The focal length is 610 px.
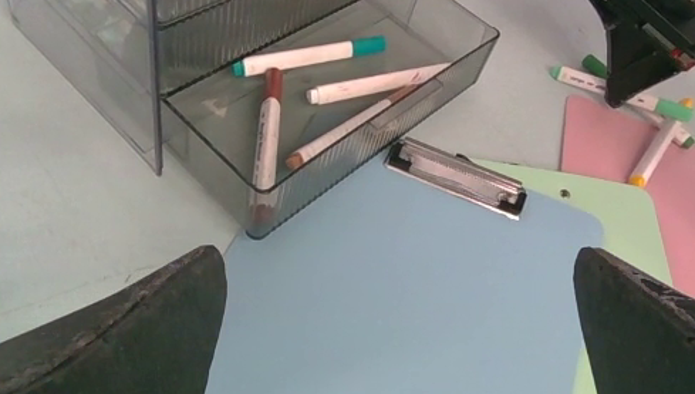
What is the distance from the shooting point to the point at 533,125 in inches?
19.10

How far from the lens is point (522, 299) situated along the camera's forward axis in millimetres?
373

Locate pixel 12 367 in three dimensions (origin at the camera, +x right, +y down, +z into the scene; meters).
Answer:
(-0.044, 0.022, 0.084)

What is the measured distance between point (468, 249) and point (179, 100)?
197 millimetres

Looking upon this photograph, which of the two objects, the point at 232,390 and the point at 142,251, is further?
the point at 142,251

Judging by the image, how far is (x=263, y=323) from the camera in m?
0.340

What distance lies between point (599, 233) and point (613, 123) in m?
0.144

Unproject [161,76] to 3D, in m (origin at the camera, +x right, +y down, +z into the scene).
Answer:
(-0.097, -0.064, 0.330)

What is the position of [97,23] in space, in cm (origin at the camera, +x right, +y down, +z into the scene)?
(-13.1, -9.1, 33.3)

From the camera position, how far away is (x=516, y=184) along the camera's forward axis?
1.357ft

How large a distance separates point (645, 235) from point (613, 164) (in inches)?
3.05

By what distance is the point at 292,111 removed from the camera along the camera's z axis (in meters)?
0.428

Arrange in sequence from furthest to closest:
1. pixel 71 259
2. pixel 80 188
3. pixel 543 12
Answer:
pixel 543 12 > pixel 80 188 > pixel 71 259

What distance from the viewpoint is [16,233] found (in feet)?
1.134

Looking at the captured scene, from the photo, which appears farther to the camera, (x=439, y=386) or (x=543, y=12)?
(x=543, y=12)

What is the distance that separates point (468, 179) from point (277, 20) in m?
0.161

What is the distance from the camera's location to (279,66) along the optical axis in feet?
1.433

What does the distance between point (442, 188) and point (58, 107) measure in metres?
0.251

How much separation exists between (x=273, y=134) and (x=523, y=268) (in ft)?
0.598

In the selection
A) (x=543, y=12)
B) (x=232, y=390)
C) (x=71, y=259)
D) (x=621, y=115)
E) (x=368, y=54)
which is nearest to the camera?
(x=232, y=390)

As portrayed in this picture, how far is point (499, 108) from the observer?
488mm

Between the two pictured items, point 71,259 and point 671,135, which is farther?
point 671,135

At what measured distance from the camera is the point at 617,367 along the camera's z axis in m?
0.116
